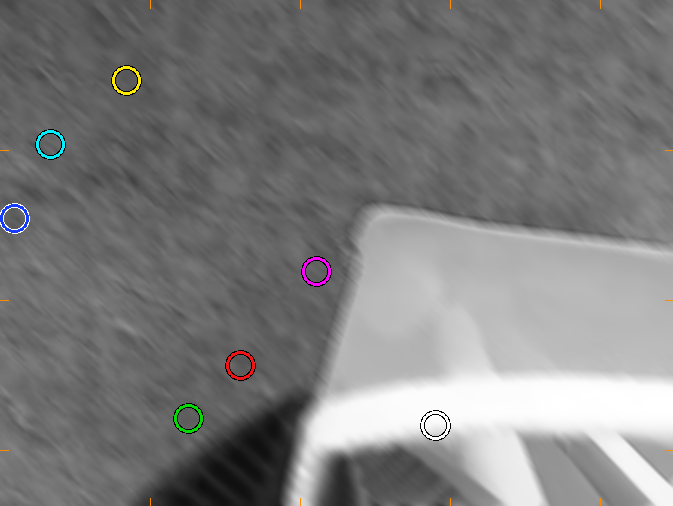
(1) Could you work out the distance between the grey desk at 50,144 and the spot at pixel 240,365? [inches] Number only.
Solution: 4.0
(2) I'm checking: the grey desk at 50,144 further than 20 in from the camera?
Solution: nope
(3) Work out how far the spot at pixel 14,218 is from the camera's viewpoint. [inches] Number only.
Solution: 10.8
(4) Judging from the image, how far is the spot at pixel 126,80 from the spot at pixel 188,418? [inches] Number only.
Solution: 4.8
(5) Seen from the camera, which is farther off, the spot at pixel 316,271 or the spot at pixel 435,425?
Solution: spot at pixel 316,271
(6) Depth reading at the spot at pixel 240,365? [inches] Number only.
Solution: 11.0
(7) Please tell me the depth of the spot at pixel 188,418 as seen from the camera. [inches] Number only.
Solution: 10.8
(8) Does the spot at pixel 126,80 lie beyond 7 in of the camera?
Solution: yep
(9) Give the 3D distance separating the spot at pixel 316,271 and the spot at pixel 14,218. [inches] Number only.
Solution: 4.2
